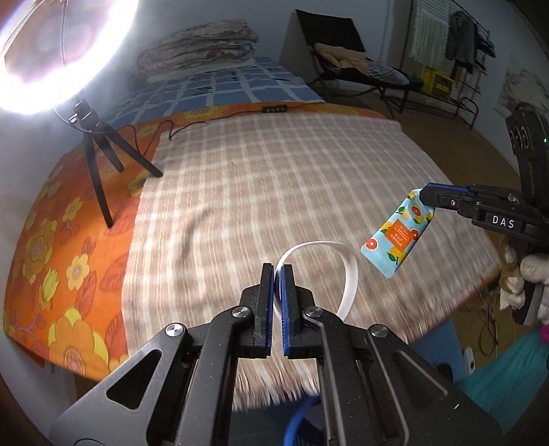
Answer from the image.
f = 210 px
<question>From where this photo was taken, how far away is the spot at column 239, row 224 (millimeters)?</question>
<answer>Depth: 272 mm.</answer>
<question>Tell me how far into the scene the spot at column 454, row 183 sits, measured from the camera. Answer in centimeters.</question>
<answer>Depth: 89 cm.</answer>
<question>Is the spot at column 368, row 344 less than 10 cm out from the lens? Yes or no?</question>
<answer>yes</answer>
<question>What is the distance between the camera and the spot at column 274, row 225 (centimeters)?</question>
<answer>27 cm from the camera.</answer>
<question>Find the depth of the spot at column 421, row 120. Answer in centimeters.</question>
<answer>It's about 140 cm away.</answer>
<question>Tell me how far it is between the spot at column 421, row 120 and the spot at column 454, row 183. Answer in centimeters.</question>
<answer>86 cm</answer>
